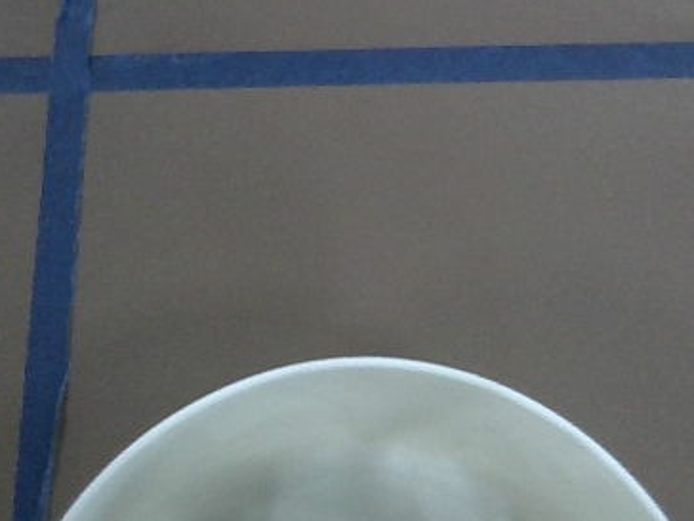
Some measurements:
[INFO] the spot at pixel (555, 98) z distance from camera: 0.22 meters
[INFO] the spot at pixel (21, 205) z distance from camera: 0.21 meters
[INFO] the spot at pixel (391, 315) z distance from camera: 0.20 meters
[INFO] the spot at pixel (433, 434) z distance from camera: 0.18 meters
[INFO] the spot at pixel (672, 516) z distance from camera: 0.20 meters
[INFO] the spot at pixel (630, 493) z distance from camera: 0.15 meters
